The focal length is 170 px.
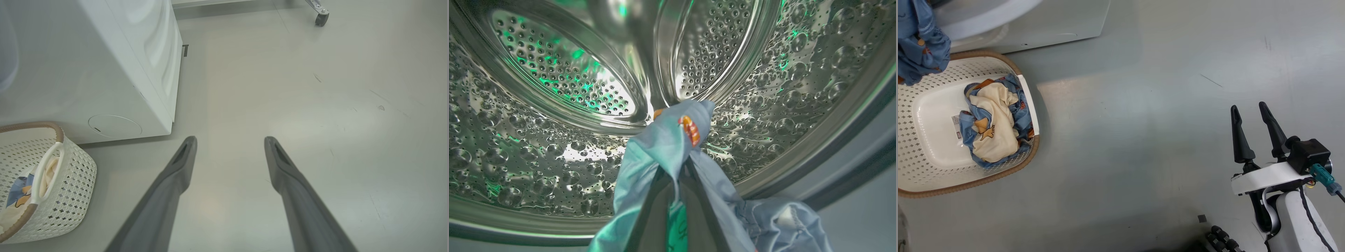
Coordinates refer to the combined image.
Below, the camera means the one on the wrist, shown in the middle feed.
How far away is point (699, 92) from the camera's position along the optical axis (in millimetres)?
346

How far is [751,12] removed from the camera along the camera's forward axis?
0.272 meters

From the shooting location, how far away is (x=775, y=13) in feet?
0.833

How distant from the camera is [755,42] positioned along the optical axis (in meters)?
0.289

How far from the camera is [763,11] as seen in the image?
0.264m

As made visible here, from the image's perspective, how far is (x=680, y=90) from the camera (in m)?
0.345

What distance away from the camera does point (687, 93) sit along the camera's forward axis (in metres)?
0.353

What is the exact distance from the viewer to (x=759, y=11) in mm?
267
